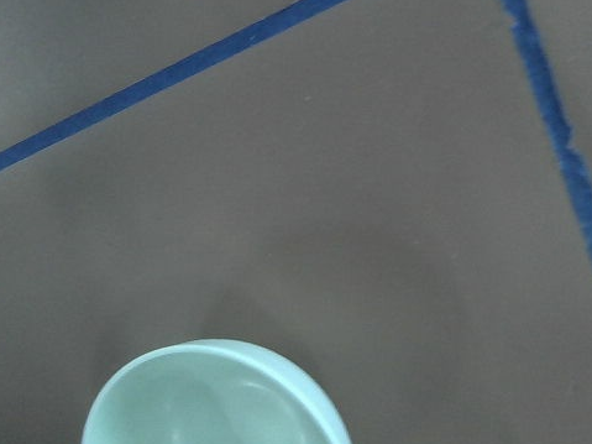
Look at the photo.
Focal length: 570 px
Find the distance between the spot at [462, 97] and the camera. ~25.5 cm
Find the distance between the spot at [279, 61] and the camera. ~27.8 cm
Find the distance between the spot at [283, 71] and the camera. ~27.8 cm
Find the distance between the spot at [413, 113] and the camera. ~26.2 cm
